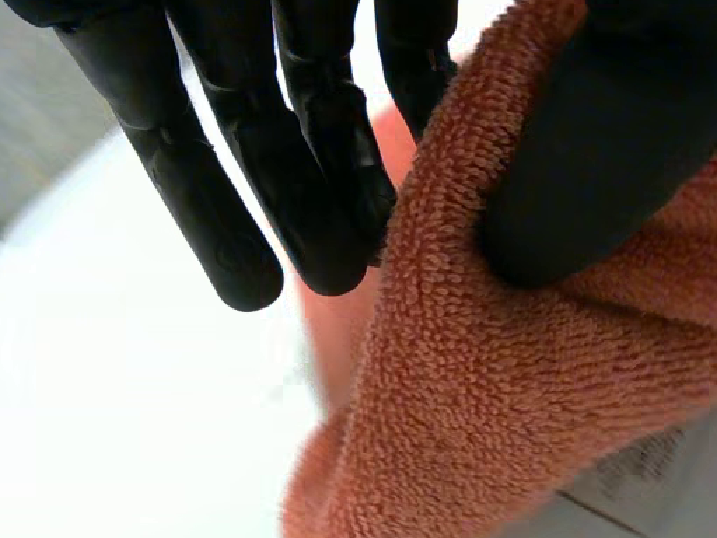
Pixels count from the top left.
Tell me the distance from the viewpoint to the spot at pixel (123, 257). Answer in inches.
Depth: 15.5in.
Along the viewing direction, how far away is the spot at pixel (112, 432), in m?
About 0.263m from the camera.
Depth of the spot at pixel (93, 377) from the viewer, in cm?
It's 30.7cm away.
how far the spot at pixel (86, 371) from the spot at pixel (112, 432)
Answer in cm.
Roughly 6.7cm in a straight line.
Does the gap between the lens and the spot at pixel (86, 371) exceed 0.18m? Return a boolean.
true
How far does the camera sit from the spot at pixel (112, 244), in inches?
The spot at pixel (112, 244) sits about 16.6in away.
